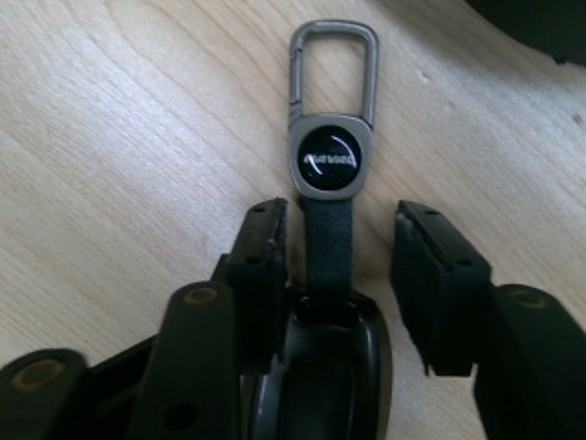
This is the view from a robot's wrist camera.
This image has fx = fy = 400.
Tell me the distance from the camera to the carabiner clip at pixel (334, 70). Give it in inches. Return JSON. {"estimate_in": 4.0}
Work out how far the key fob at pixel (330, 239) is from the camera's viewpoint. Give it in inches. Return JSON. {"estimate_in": 3.5}
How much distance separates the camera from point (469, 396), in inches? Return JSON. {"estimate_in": 4.7}
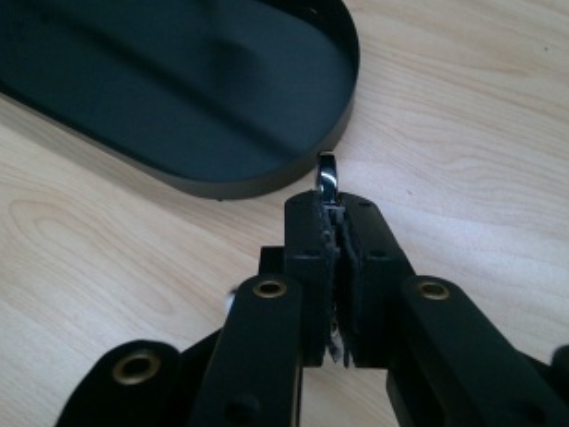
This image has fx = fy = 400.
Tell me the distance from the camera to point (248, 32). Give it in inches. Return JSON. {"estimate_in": 10.6}
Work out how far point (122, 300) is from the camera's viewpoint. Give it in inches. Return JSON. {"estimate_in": 8.9}
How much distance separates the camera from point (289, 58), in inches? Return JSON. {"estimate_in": 10.2}
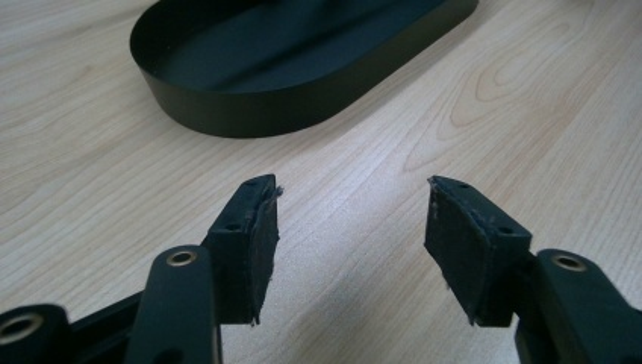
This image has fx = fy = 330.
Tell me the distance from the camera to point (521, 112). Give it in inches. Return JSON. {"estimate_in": 7.5}
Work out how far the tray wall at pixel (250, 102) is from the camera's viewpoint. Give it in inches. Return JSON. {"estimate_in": 6.5}
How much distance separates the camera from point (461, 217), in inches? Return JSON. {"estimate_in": 3.2}
